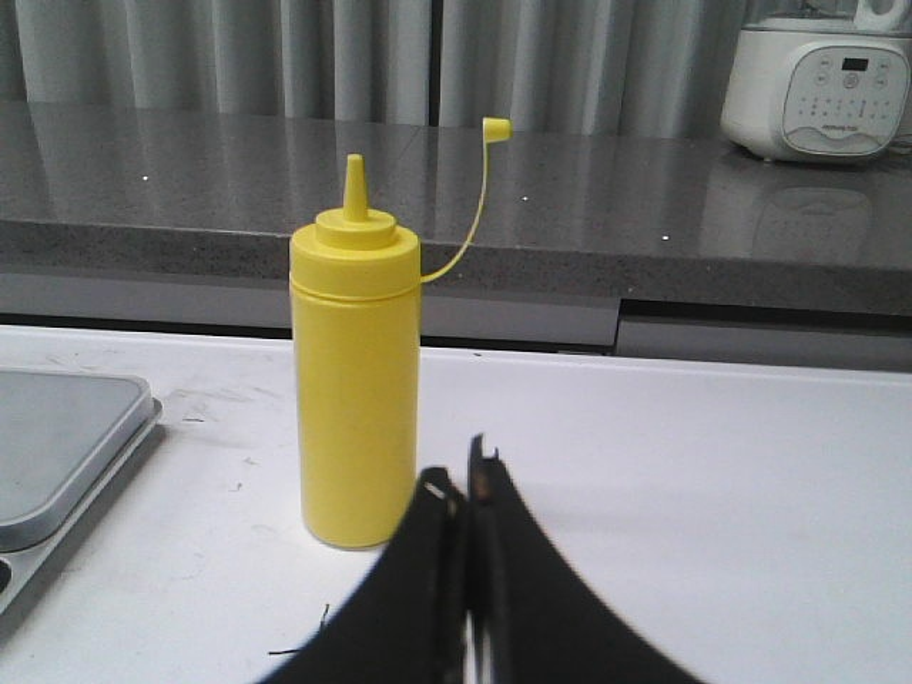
depth from camera for the bottle
Give it in centimeters.
31.2
How far apart sideways are the gripper tips and the bottle, and in what direction, in centimeters? Use signs: + is left.
4.7
